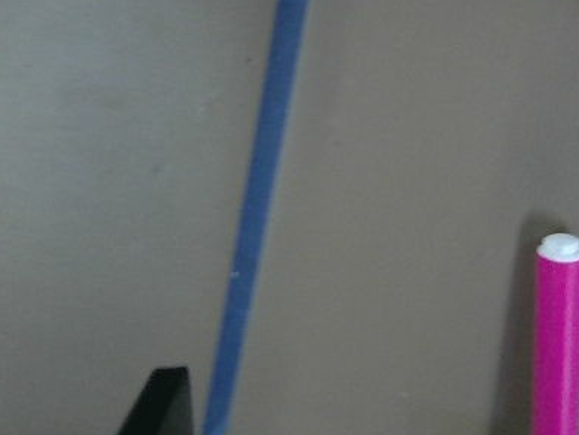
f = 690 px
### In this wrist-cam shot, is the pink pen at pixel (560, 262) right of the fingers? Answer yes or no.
yes

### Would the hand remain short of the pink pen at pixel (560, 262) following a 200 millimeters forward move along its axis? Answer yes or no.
no

